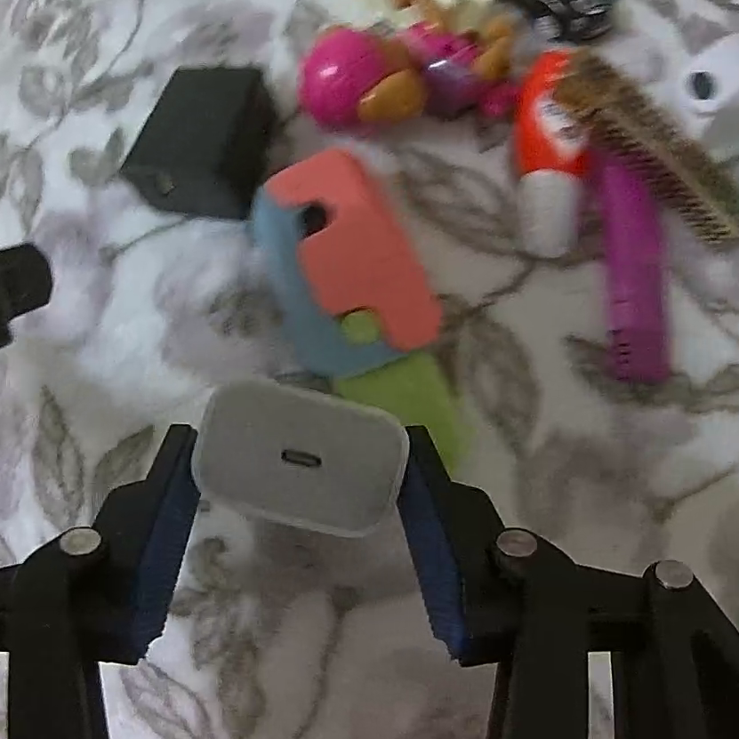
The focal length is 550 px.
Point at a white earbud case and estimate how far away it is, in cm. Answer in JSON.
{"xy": [735, 86], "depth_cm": 12.0}
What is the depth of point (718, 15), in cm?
17.2
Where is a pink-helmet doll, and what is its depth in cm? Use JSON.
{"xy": [389, 77], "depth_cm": 16.4}
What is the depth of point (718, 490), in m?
0.12
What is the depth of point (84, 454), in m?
0.18
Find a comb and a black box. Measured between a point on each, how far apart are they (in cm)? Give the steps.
Comb: at (660, 153), depth ≈ 13.9 cm
Black box: at (204, 157), depth ≈ 17.3 cm
Gap in the image plane ≈ 14.3 cm
Depth gap = 17.3 − 13.9 = 3.4 cm
Distance = √(gap in the image plane² + depth gap²) = √(14.3² + 3.4²) = 14.7 cm
